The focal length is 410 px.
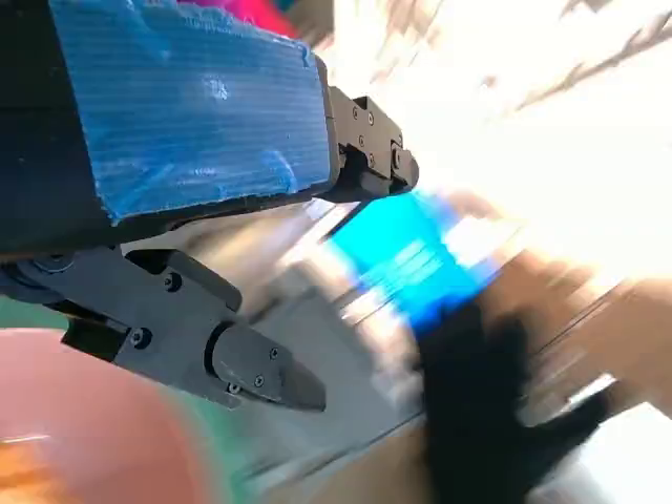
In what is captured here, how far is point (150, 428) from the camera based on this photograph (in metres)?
0.313

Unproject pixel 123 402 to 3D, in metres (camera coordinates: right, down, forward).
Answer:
(-0.162, 0.113, 0.313)

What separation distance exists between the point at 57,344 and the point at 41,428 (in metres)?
0.067

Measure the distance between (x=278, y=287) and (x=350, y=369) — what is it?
31.8cm

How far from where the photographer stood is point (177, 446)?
30.8 cm

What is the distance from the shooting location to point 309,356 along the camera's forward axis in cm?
115.5

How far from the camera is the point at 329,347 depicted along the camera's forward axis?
114.8 centimetres

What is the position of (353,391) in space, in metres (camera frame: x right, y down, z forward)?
(0.049, 0.363, 1.095)

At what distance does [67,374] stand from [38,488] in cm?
7.4

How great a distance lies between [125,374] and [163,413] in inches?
1.64

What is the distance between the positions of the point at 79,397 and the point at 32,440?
0.127 feet

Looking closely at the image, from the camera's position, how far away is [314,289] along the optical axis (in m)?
1.200

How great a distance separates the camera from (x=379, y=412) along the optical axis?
106.2cm

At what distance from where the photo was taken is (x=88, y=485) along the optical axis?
0.977ft

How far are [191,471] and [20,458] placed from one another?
11.2cm

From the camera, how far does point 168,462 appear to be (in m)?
0.303

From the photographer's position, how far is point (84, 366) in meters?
0.298

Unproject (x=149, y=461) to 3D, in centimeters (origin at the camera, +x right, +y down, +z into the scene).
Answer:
(-13.8, 15.5, 30.5)
